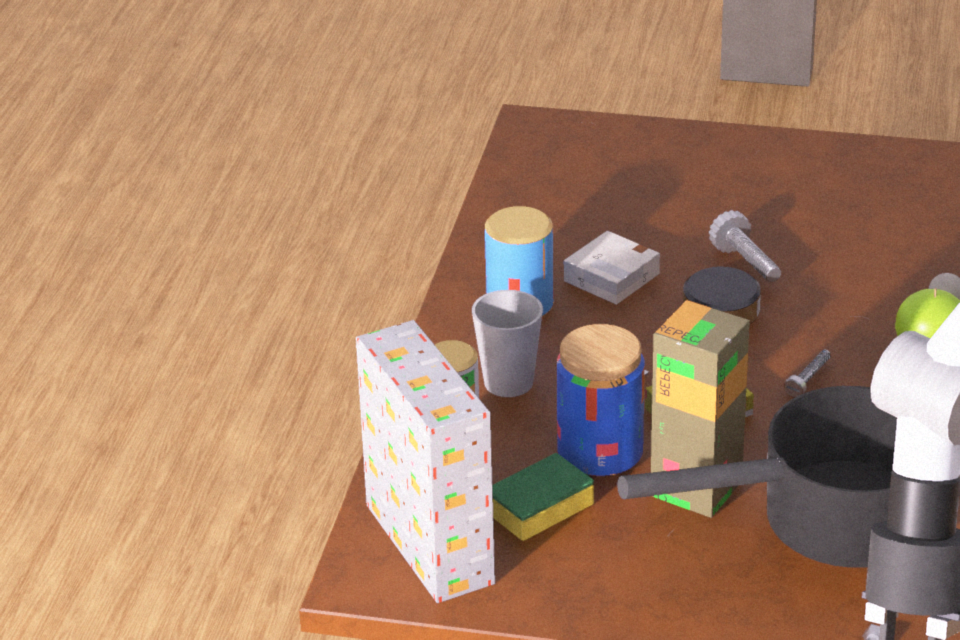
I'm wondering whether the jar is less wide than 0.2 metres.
Yes.
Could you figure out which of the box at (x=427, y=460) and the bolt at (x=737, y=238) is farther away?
bolt
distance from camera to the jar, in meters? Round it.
2.5
